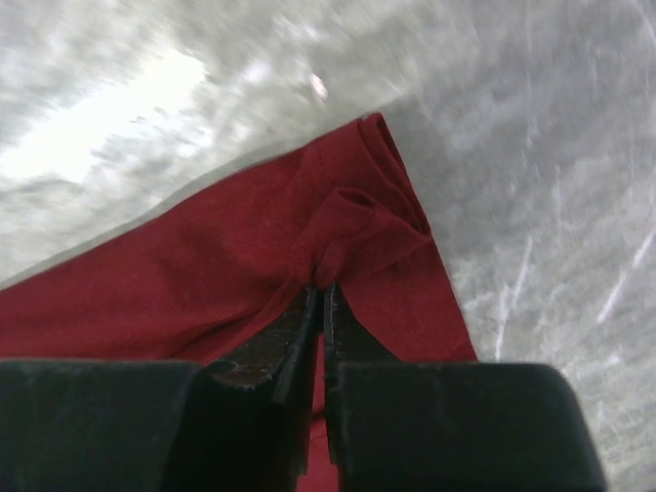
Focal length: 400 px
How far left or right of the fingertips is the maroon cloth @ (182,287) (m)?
left 0.055 m

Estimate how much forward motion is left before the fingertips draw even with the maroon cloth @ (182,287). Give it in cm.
about 0.6 cm

